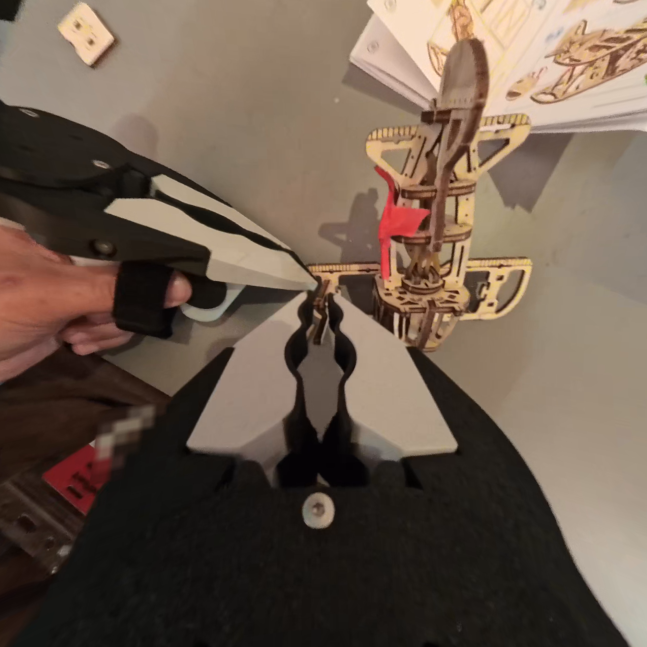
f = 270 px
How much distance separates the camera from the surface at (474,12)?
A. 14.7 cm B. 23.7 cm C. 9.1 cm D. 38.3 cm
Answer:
A
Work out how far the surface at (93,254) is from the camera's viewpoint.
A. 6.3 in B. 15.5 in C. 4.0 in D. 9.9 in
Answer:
C
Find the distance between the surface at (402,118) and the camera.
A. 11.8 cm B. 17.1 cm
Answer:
B
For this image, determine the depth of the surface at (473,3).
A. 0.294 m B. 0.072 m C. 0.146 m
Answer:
C
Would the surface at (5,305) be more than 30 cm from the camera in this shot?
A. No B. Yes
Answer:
A
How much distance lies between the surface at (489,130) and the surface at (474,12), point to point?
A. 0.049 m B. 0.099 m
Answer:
B
